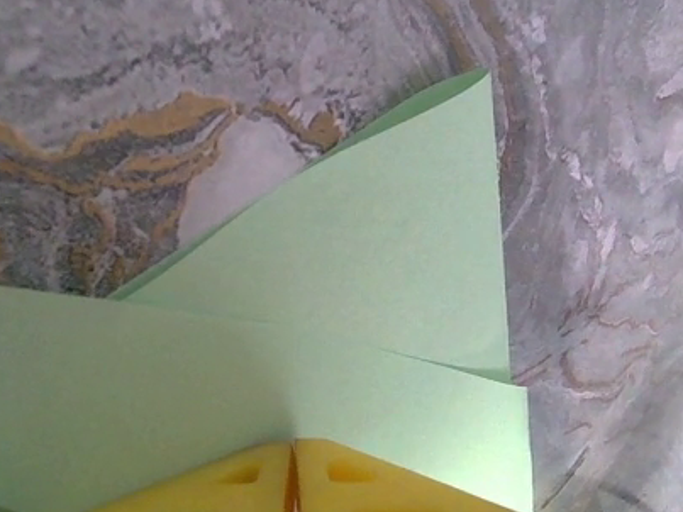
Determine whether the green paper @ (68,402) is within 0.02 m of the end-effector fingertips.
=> No.
